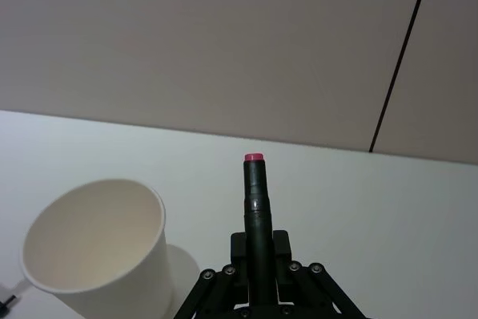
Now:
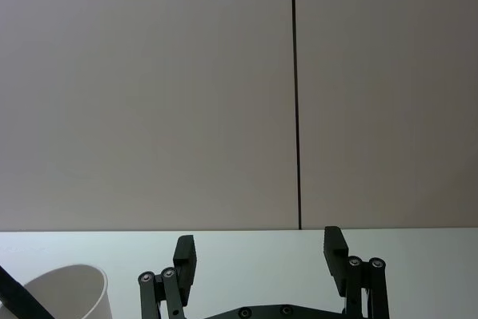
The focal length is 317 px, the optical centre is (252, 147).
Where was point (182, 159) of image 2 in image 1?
[242, 49]
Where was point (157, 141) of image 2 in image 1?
[211, 20]
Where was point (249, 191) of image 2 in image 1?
[321, 100]
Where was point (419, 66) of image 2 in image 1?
out of view
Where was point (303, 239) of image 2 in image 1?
[376, 165]
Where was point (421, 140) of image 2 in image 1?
out of view
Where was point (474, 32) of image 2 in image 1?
out of view
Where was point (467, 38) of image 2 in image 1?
out of view
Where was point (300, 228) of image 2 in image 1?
[371, 150]
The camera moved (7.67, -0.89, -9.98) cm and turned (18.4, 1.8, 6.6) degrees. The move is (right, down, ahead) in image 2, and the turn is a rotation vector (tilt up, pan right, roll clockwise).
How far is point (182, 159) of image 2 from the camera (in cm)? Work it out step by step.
Same point in image 1: (242, 49)
Lens distortion: small
Corrected for the turn = (242, 49) rotated by (-18.4, -1.8, -6.6) degrees = (228, 156)
Parallax in x = 228 - 182 = 46 px
Pixels from centre = 228 - 252 = -24 px
Depth = (focal length * move right - pixels from centre * move ahead) / parallax = (317 * 7.67 - (-24) * (-9.98)) / 46 = (2431.39 - 239.52) / 46 = 2191.87 / 46 = 47.6 cm
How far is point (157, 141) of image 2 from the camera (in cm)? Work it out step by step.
Same point in image 1: (211, 20)
Lens distortion: small
Corrected for the turn = (211, 20) rotated by (-18.4, -1.8, -6.6) degrees = (196, 133)
Parallax in x = 196 - 157 = 39 px
Pixels from centre = 196 - 252 = -56 px
Depth = (focal length * move right - pixels from centre * move ahead) / parallax = (317 * 7.67 - (-56) * (-9.98)) / 39 = (2431.39 - 558.88) / 39 = 1872.51 / 39 = 48.0 cm
